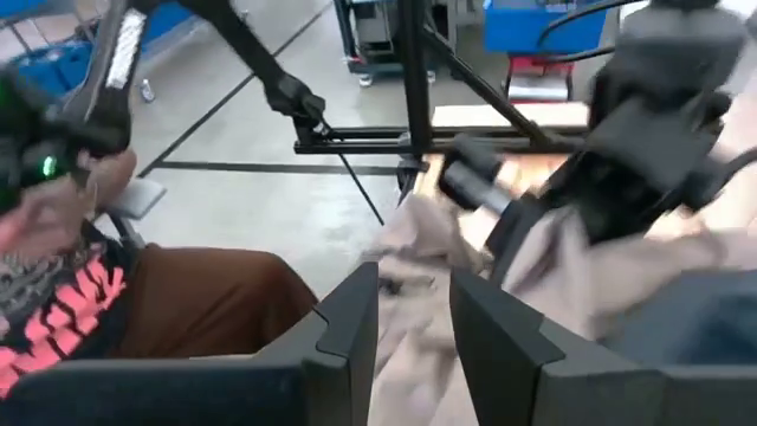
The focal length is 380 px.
Before grasping the taupe cloth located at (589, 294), does the gripper need to go left?
Answer: no
At what distance from the camera does the taupe cloth appear?
Answer: 19.7 cm
